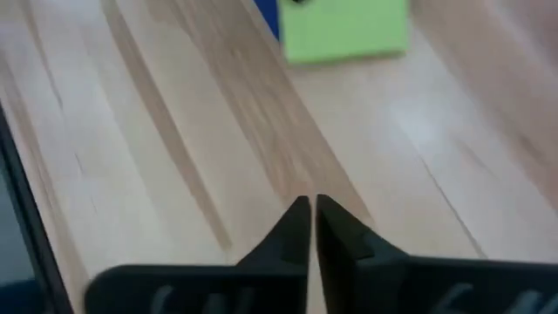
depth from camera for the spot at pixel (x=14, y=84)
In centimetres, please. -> Approx. 26.6 centimetres.
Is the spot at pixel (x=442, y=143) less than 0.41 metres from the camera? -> Yes.
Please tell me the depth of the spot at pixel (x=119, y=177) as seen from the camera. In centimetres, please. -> Approx. 22.4 centimetres.
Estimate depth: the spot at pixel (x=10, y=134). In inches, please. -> Approx. 10.2 inches.
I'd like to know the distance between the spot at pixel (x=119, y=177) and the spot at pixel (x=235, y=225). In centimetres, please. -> Approx. 10.7 centimetres.
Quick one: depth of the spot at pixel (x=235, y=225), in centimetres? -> Approx. 19.4 centimetres.
